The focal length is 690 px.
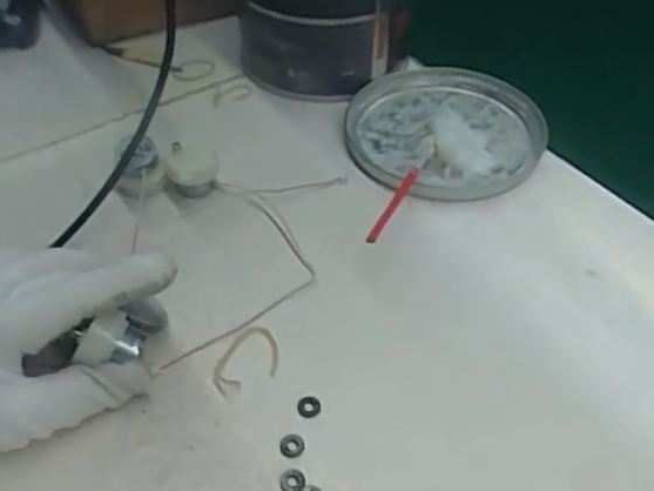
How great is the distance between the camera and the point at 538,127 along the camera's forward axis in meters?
0.459

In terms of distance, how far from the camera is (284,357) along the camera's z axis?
33.8 cm

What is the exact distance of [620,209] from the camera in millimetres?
405

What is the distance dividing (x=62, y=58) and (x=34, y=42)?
2.7cm

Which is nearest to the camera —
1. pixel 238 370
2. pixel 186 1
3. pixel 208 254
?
pixel 238 370

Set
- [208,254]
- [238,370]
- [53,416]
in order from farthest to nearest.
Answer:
[208,254], [238,370], [53,416]

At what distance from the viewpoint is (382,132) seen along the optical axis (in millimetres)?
472

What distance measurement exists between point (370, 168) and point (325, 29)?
9.3 centimetres

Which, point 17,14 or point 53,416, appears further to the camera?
point 17,14

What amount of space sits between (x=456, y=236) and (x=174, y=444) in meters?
0.191

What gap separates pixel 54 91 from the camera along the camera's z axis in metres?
0.505

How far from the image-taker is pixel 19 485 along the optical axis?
0.949 ft

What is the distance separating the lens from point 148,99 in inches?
18.72

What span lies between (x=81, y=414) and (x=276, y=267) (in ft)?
0.406

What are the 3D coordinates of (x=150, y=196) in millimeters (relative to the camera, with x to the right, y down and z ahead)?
(-106, -29, 417)

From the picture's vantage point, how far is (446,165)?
44.0 centimetres

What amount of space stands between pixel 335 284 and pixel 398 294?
3.4 centimetres

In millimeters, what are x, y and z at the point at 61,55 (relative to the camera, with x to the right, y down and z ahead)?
(-203, -145, 532)

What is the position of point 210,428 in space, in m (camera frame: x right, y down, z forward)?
(-0.053, 0.083, 0.314)

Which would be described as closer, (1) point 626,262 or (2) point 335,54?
(1) point 626,262

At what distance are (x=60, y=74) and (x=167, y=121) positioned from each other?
0.356 ft

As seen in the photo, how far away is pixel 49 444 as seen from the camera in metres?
0.301

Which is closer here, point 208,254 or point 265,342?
point 265,342
